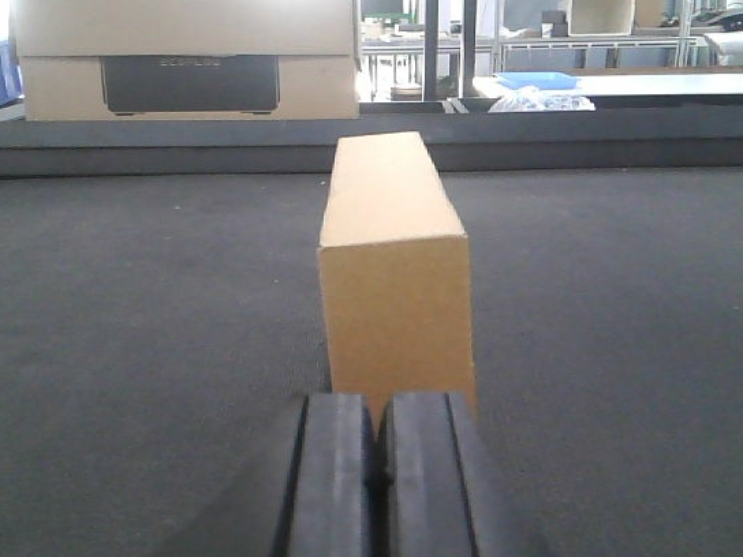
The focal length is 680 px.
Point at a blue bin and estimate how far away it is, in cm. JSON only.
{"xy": [2, 75], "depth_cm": 190.1}
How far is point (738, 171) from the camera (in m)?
0.941
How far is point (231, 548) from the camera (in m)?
0.075
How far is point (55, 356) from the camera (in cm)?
48.5
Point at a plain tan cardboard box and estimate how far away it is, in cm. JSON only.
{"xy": [394, 240], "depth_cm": 24.0}
